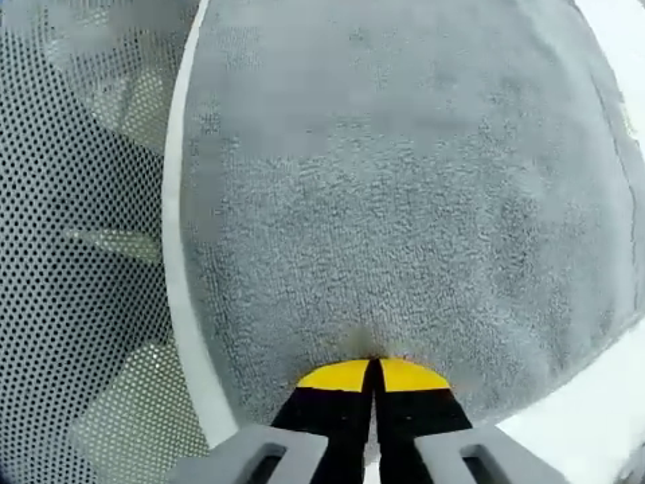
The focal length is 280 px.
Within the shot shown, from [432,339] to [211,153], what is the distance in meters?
0.133

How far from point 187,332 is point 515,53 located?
25.5cm

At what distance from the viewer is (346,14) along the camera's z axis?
0.405 feet

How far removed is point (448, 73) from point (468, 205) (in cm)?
7.4

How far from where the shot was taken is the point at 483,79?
0.403ft

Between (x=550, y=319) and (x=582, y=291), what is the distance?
0.037 metres

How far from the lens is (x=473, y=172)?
12.1cm

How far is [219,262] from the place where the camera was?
0.391 ft

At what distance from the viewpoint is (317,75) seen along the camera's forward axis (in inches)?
4.80

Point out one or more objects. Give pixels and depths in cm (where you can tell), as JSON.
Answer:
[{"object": "towel", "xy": [417, 148], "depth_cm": 12.1}, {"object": "table", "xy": [618, 404]}]

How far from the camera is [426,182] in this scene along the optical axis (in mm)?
120

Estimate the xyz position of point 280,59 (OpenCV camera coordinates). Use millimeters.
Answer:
(-25, -92, 122)

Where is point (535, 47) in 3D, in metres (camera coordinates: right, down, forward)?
(0.153, -0.147, 0.129)

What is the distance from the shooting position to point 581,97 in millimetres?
130

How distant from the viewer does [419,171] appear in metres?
0.121
